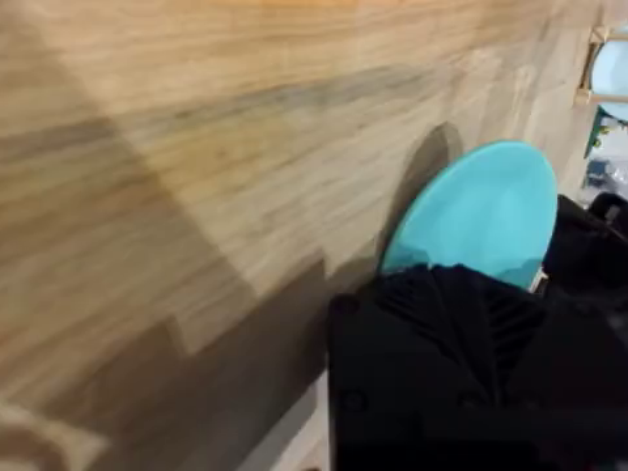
Input: Camera-to-spot at pixel (538, 88) range?
Output: ~14.7in
Input: depth of the spot at pixel (568, 233)
Output: ~11.8in
Input: Tell me the distance between the spot at pixel (457, 191) and the spot at pixel (538, 88).
Output: ~9.4in
